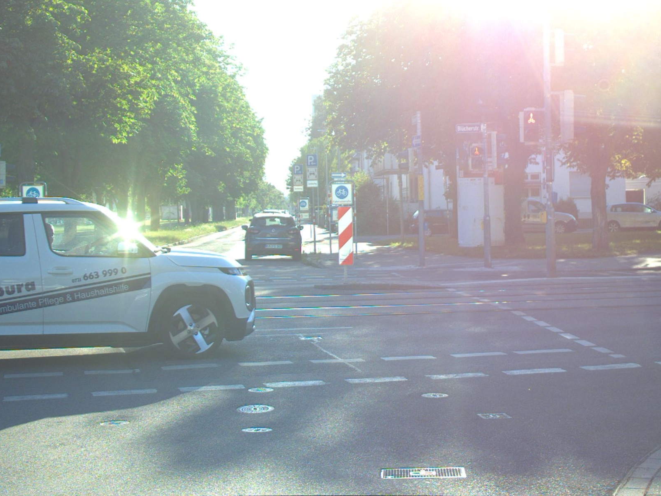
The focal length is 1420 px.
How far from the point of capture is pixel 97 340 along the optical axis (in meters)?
13.5

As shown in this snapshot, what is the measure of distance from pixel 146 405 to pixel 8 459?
214cm

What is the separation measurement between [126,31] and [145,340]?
3328 cm

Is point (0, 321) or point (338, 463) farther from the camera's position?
point (0, 321)

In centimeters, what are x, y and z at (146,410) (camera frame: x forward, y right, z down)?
(1070, -139, 122)

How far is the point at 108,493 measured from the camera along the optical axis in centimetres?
777

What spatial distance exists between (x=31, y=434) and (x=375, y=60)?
1543 inches

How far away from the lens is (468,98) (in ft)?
123

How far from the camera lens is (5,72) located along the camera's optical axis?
119 feet

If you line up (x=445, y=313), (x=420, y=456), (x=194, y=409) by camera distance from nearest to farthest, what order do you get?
(x=420, y=456) < (x=194, y=409) < (x=445, y=313)

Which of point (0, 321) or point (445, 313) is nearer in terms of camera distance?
point (0, 321)

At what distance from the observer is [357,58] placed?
5700 cm

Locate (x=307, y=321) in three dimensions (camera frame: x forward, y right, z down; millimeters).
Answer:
(17164, -278, 888)

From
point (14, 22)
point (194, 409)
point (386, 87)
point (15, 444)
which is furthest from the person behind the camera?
point (386, 87)

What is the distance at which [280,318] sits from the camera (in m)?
17.9

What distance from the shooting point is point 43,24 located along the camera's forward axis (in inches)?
1467

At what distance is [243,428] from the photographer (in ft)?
32.4

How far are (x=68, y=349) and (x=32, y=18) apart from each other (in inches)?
1007

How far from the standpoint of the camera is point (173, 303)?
13.5 m

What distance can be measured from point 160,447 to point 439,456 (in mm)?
1850

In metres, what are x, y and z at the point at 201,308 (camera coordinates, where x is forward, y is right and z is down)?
(13.71, -1.25, 0.58)

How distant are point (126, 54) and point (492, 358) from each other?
109 feet

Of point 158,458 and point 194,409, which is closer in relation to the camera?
point 158,458
